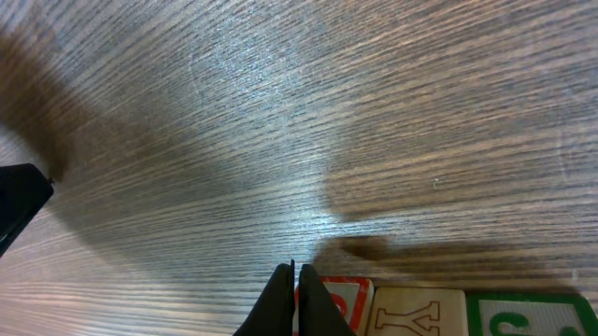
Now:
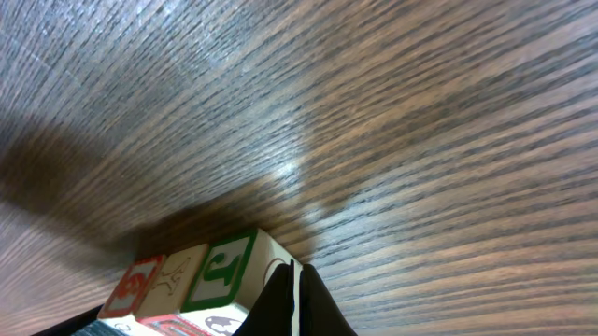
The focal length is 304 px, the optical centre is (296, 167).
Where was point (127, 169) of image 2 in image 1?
[458, 172]
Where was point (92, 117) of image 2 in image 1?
[491, 97]
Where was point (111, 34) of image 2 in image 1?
out of view
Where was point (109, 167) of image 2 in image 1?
[432, 163]
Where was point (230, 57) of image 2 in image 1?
out of view
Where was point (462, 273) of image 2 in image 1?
out of view
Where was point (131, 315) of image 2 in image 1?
out of view
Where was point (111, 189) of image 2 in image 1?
[398, 189]
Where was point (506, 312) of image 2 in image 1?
out of view
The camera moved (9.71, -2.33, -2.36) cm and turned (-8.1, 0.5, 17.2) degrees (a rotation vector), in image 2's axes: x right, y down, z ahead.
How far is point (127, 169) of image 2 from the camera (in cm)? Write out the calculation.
Same point in image 1: (458, 172)
Lens distortion: small
Without the rotation = (458, 172) rotated by (8.1, -0.5, -17.2) degrees = (445, 81)
Disparity in x = 445 - 127 = 318 px
Pixels from centre = 445 - 296 = 149 px
Depth = (focal length * move right - pixels from centre * move ahead) / disparity = (304 * 9.71 - 149 * (-2.36)) / 318 = (2951.84 - (-351.64)) / 318 = 3303.48 / 318 = 10.4 cm
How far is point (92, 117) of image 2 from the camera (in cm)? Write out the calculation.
Same point in image 1: (491, 97)
Lens distortion: small
Without the rotation = (491, 97) rotated by (8.1, -0.5, -17.2) degrees = (461, -7)
Disparity in x = 461 - 92 = 369 px
Pixels from centre = 461 - 296 = 165 px
Depth = (focal length * move right - pixels from centre * move ahead) / disparity = (304 * 9.71 - 165 * (-2.36)) / 369 = (2951.84 - (-389.4)) / 369 = 3341.24 / 369 = 9.1 cm
